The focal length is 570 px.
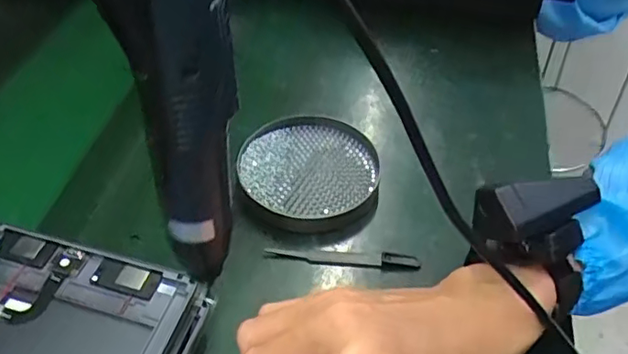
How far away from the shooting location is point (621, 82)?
2048 millimetres

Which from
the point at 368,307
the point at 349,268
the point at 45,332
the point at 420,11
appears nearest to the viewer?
the point at 368,307

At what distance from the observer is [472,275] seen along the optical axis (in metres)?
0.319

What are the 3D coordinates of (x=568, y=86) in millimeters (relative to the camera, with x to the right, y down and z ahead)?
(865, -307, 1929)

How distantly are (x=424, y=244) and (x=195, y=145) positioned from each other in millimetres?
248

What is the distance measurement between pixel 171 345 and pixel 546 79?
184.5 cm

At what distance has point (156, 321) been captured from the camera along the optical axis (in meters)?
0.324

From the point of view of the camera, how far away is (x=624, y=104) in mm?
2085

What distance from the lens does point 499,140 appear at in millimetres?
517

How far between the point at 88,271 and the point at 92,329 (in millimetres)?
40

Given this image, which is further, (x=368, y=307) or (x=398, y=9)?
(x=398, y=9)

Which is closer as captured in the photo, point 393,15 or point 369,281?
point 369,281

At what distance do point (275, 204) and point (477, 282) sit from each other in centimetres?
17.8

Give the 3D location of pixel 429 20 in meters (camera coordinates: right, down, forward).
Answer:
(0.148, -0.200, 0.725)

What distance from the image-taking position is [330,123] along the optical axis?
1.622ft

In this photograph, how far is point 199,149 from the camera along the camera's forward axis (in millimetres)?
226

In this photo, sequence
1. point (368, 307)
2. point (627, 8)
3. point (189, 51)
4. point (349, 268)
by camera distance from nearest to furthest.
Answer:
point (189, 51) → point (368, 307) → point (349, 268) → point (627, 8)

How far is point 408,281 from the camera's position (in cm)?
41.3

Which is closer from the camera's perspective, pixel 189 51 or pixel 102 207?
pixel 189 51

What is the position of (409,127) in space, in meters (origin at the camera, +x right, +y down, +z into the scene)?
(0.039, -0.020, 0.232)

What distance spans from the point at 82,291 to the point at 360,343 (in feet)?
0.574

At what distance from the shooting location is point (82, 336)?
1.040 feet

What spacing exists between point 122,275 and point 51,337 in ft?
0.165
